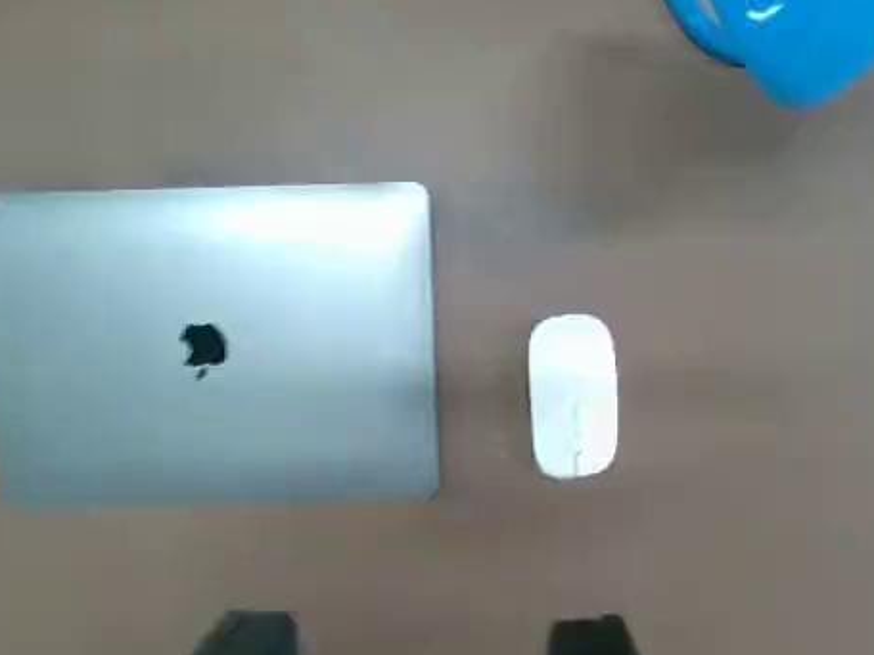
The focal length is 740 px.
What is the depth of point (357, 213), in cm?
47.9
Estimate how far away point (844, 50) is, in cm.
22.2
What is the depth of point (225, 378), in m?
0.497
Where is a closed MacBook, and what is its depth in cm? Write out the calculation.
Pixel: (196, 345)
Endpoints: (194, 190), (202, 499)
Apparent size = sqrt((202 - 194)^2 + (499 - 190)^2) = 309 px
Actual size ≈ 20.7 cm
Depth = focal length * actual size / apparent size = 740 * 20.7 / 309 = 49.6 cm
